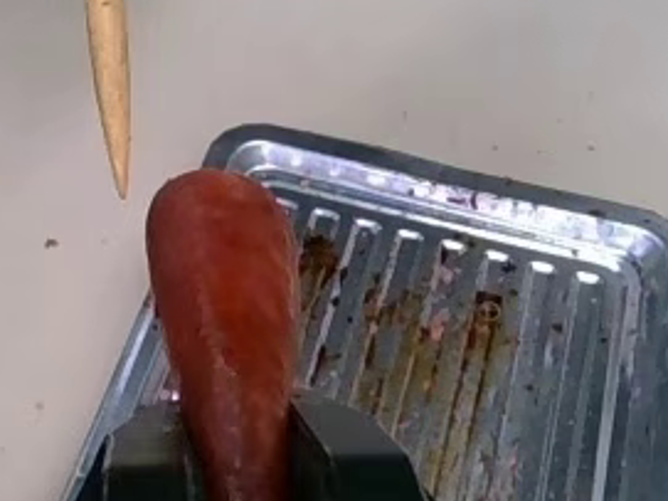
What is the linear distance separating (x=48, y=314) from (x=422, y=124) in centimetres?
13.4

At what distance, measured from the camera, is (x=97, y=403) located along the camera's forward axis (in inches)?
9.99

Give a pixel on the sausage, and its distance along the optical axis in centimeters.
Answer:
(230,373), 8.7 centimeters

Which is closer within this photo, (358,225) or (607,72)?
(358,225)

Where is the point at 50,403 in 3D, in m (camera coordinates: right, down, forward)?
(-0.076, 0.041, 0.252)

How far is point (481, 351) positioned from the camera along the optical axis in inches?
10.51

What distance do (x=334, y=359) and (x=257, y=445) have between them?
179 millimetres

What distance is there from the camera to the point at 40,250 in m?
0.279

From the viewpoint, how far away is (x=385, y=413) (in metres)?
0.254

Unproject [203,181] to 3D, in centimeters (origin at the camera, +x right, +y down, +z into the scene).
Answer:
(-1.4, -0.7, 10.4)

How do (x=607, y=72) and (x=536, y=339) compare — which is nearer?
(x=536, y=339)

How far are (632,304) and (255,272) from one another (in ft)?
0.668

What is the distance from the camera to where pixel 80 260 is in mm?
279

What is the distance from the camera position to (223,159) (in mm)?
286

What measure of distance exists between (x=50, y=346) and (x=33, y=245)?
0.035m

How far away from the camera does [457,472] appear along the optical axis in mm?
247

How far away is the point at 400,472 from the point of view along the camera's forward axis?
0.076 meters
